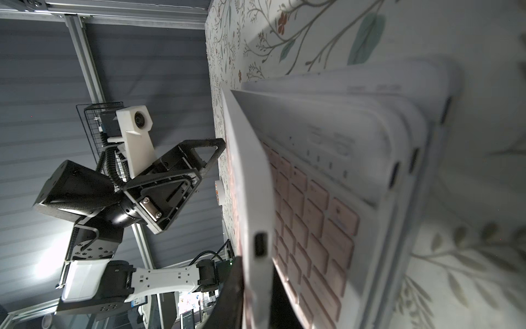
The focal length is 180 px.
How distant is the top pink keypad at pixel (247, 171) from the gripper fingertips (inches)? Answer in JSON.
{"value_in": 2.3}

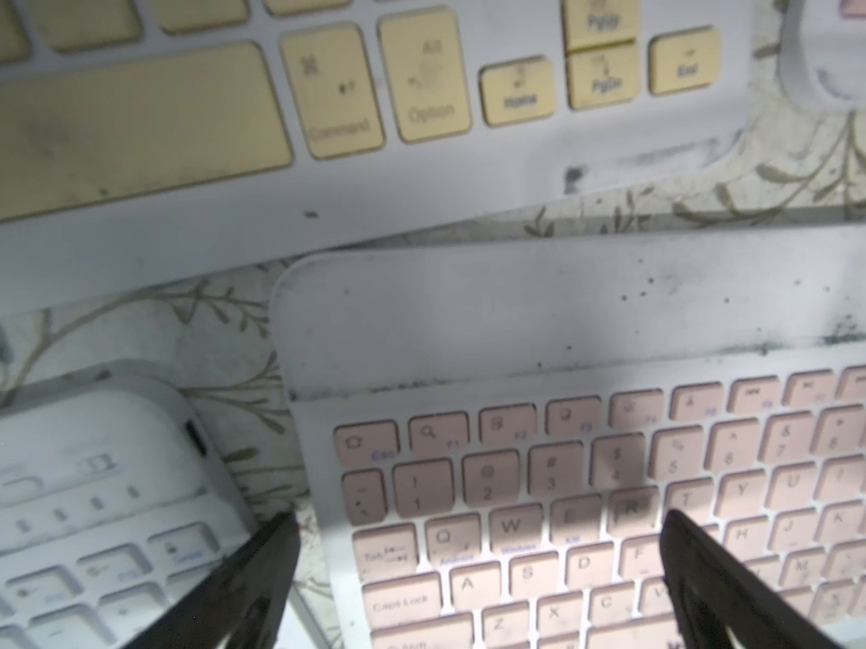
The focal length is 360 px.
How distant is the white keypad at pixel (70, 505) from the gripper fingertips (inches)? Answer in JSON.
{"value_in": 3.8}

